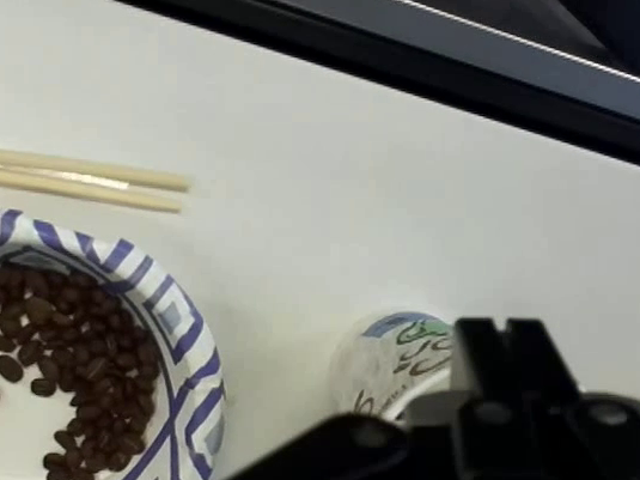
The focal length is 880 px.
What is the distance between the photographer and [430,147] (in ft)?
1.196

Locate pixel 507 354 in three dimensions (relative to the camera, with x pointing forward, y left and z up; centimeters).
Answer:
(15.0, -3.2, -2.0)

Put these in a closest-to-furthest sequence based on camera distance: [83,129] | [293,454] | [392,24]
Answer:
[293,454]
[83,129]
[392,24]

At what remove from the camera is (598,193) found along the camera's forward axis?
38.2 centimetres

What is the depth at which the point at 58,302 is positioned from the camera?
34.1cm

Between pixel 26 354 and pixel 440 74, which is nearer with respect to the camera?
pixel 26 354

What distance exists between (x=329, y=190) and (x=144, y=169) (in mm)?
74

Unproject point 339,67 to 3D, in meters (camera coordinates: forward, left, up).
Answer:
(0.406, -0.009, 0.078)

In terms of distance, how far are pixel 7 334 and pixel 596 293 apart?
0.250 meters

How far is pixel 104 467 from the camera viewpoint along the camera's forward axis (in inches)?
14.12

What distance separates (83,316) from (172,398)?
1.85 inches

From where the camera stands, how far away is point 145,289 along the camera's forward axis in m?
0.315

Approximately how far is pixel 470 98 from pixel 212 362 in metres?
0.181

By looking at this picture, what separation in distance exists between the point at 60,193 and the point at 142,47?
64 millimetres

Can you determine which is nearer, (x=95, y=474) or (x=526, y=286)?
(x=95, y=474)

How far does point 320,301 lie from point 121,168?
0.318 feet

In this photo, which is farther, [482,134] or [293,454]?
[482,134]

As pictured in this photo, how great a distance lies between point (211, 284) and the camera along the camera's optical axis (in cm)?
35.9

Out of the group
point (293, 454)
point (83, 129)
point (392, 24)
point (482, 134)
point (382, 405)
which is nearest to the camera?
point (293, 454)

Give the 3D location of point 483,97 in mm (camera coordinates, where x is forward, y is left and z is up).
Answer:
(416, -77, 67)

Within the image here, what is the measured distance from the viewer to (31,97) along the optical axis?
13.16 inches

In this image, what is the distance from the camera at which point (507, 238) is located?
1.241 ft

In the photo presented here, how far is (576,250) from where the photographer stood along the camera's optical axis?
38.5 centimetres
